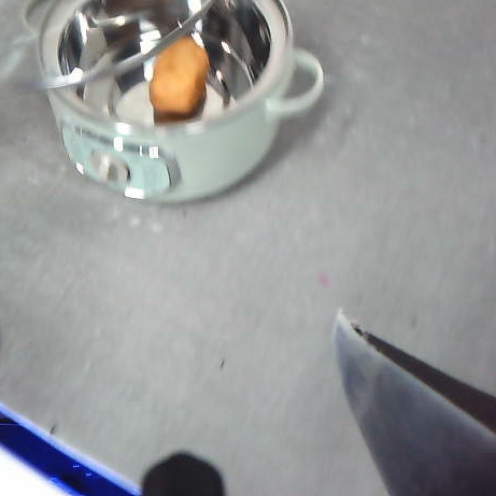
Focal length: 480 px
1. how should u move the fingers to reach the orange-brown potato (side, height, depth)
Right 0.6 centimetres, up 5.3 centimetres and forward 39.2 centimetres.
